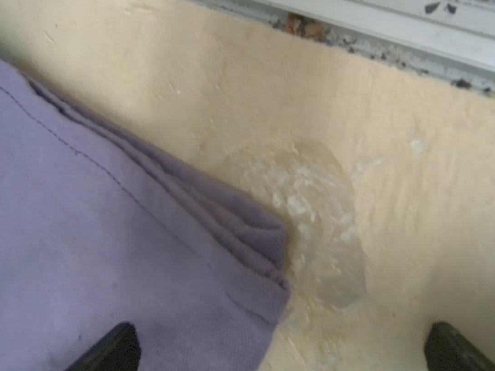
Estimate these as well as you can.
Question: The cloth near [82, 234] — how far ahead of the fingertips along the approach axis? A rough figure will do.
Answer: Moving straight along its axis, the tool tip reaches the level of the cloth after 5 centimetres.

Question: Sighting down the gripper, is the cloth within 5.1 centimetres of that line? Write 1 for yes and 0 for no.
Answer: 0

